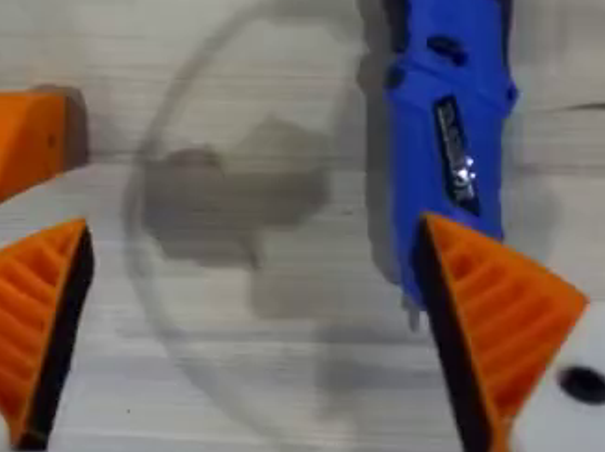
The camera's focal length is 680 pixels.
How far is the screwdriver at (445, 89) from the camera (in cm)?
28.2
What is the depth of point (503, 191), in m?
0.32
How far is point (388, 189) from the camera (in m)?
0.33
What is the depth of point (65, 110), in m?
0.32
